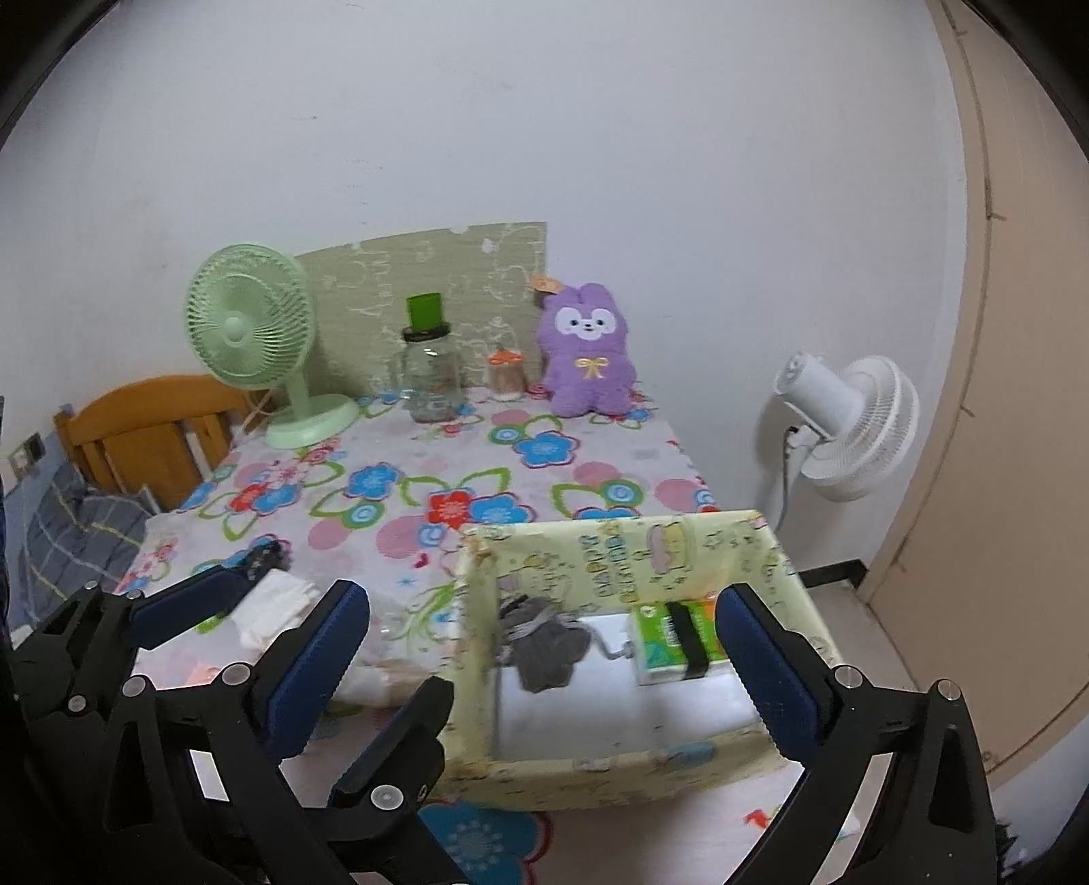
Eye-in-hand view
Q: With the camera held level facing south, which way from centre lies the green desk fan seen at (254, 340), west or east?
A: east
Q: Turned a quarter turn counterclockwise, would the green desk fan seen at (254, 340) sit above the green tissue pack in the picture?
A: no
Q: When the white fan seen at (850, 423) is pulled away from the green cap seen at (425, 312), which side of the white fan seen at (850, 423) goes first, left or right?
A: right
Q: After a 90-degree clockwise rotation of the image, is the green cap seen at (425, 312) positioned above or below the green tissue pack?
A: above
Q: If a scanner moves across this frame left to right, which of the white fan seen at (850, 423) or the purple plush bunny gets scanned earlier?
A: the purple plush bunny
